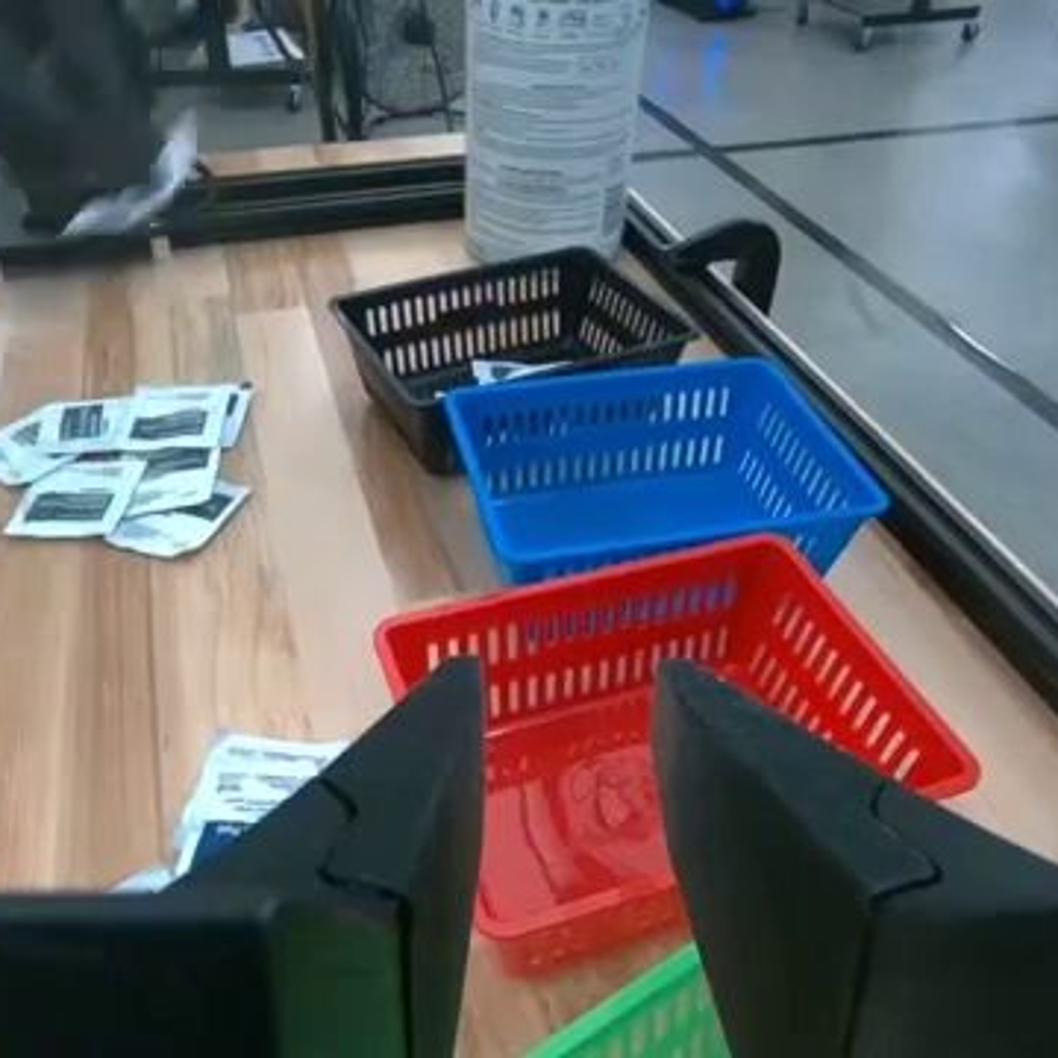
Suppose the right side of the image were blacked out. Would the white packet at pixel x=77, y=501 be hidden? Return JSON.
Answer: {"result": "no"}
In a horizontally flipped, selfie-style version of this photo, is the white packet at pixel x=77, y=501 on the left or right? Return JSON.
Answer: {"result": "right"}
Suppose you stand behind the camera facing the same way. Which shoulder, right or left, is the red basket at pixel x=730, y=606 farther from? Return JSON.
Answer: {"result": "left"}
